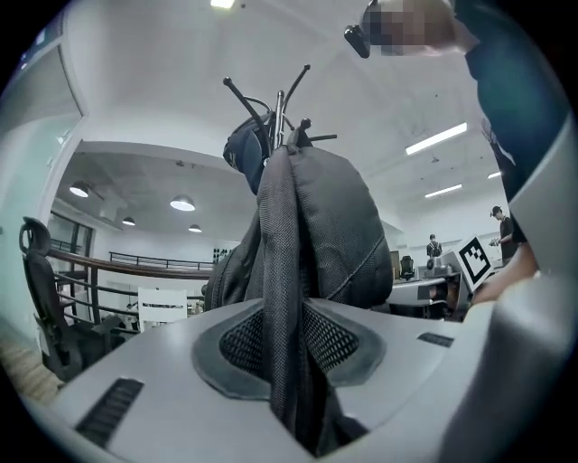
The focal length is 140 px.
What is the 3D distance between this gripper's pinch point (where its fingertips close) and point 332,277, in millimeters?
35

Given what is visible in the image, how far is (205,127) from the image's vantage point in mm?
1302

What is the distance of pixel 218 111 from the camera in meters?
1.44

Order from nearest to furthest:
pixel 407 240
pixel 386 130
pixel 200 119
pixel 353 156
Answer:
1. pixel 200 119
2. pixel 386 130
3. pixel 353 156
4. pixel 407 240

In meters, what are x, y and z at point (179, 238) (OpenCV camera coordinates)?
(-4.715, 0.326, 5.149)

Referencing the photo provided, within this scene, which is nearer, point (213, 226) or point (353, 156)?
point (353, 156)

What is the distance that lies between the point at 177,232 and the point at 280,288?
6.78 metres

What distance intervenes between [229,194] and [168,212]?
245.0cm

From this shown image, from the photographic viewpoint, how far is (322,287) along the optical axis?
0.11m

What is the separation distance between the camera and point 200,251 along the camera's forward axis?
572.8 cm

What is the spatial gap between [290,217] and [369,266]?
0.300ft

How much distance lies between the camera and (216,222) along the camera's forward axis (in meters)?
5.37

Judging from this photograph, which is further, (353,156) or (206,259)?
(206,259)

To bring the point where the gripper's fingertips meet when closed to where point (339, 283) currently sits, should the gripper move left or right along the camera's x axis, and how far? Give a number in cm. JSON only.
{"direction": "right", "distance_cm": 3.9}

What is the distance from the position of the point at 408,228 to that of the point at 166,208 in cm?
900.0

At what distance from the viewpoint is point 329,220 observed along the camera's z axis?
12.1 cm

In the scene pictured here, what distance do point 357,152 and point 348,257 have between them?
366.7cm

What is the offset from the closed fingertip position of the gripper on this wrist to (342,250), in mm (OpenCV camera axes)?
(44, -36, 8)

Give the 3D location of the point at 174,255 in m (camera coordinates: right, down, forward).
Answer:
(-4.850, 1.073, 4.956)

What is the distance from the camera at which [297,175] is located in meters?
0.13

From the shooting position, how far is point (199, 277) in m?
1.11

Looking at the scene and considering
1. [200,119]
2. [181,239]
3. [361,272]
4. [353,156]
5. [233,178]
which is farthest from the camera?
[181,239]

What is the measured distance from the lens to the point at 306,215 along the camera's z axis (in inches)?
4.72

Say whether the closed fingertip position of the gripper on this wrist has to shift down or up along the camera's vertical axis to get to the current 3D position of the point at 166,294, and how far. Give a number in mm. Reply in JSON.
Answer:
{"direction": "down", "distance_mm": 390}

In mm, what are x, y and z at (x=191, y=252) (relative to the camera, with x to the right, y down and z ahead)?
(-4315, 995, 5455)

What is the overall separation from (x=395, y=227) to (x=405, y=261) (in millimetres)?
1613

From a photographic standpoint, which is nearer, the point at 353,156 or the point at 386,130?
the point at 386,130
